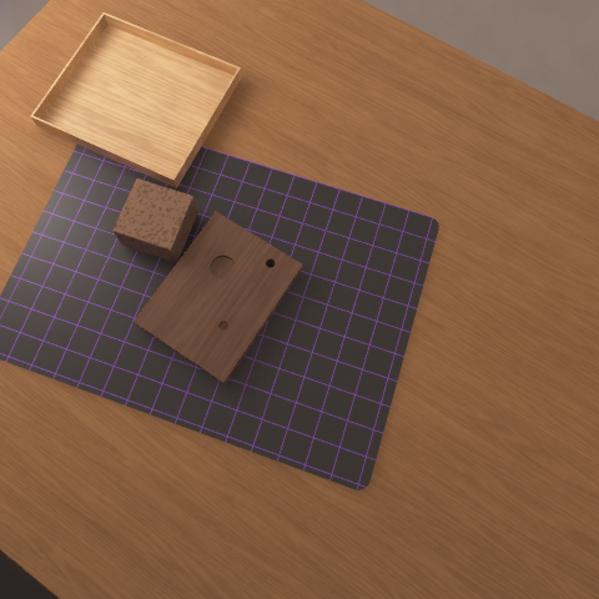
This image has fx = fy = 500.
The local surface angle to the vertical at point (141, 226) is 90°.
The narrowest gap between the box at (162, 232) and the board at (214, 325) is 0.6 centimeters.
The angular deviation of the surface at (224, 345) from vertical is 90°.
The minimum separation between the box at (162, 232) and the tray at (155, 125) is 2.1 centimeters.
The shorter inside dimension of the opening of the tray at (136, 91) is 16.6 centimeters.
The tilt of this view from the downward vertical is 16°.
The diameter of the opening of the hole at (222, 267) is 2.7 centimeters.
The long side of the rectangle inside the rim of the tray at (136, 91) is 19.2 centimeters.
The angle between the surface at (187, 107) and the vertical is 90°.
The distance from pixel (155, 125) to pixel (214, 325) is 26.8 centimeters.
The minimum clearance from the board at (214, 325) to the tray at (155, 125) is 6.2 centimeters.
